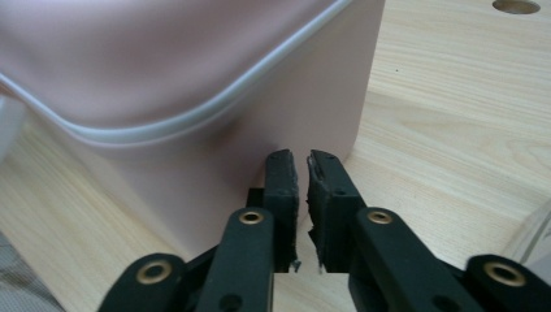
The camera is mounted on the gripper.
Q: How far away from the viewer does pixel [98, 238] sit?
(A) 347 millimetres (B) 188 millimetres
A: B
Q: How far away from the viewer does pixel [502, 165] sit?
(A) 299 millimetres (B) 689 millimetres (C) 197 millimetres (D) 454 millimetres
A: C
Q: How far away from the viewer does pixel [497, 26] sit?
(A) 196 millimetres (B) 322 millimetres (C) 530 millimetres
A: B
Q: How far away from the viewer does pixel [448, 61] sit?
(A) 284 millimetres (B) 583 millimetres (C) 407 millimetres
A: A
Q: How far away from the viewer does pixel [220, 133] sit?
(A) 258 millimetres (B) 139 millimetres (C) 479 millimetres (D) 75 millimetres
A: D
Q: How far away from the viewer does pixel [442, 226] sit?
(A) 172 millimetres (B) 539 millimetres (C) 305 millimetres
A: A
